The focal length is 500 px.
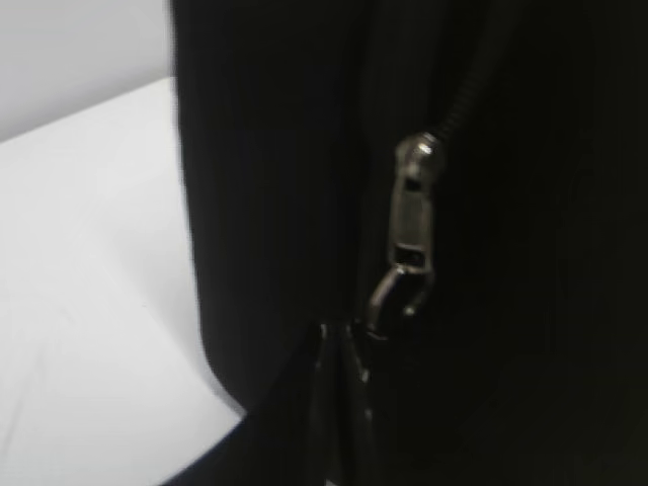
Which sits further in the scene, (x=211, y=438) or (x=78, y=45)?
(x=78, y=45)

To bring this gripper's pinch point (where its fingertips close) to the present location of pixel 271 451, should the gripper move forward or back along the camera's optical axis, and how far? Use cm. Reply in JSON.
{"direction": "back", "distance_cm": 5.1}

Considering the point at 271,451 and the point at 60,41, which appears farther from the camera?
the point at 60,41

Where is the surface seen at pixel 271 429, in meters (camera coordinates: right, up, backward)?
(-0.008, -0.030, -0.075)

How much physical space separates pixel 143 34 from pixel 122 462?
1.139ft

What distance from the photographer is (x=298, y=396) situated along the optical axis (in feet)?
0.28

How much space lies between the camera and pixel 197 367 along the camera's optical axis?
0.707 feet

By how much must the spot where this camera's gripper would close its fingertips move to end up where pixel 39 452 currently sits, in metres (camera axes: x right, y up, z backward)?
(-0.113, -0.056, -0.074)

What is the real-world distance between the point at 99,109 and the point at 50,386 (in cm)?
26.6

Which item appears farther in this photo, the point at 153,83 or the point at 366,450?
the point at 153,83

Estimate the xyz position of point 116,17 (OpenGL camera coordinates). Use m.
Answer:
(-0.164, 0.166, -0.399)

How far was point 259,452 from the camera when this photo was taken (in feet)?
0.23

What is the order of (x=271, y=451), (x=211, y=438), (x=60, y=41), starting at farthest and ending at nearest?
1. (x=60, y=41)
2. (x=211, y=438)
3. (x=271, y=451)

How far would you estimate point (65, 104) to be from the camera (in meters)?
0.40

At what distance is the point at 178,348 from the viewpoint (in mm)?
223

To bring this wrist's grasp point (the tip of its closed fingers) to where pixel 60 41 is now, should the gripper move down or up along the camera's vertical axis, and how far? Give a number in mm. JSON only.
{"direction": "up", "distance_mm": 172}

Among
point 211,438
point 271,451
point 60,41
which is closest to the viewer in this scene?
point 271,451

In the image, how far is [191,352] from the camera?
0.725ft

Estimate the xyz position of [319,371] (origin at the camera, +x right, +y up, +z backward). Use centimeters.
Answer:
(-0.1, -2.7, -9.4)

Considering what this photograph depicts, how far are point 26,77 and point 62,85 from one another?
0.03 metres

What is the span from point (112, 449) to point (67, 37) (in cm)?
31.9

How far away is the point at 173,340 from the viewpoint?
0.743ft

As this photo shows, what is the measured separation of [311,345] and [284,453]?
0.04m

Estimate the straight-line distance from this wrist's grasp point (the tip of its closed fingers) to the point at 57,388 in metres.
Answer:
0.15

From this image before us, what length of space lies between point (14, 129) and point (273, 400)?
1.302 ft

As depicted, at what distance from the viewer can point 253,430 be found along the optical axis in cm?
7.5

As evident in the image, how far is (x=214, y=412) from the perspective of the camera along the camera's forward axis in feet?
0.65
